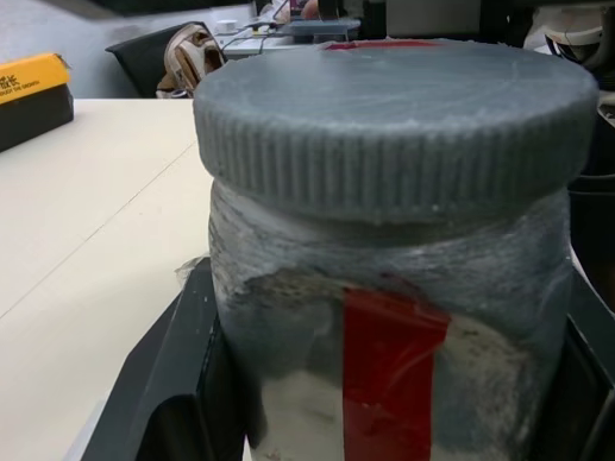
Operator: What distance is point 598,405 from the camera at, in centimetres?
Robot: 5.7 cm
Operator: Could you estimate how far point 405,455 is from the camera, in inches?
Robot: 2.5 in
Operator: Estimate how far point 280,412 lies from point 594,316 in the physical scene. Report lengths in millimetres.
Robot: 46 mm
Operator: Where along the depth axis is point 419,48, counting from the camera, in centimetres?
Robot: 7.5 cm
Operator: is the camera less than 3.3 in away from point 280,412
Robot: yes
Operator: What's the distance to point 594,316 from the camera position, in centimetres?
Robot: 6.5 cm
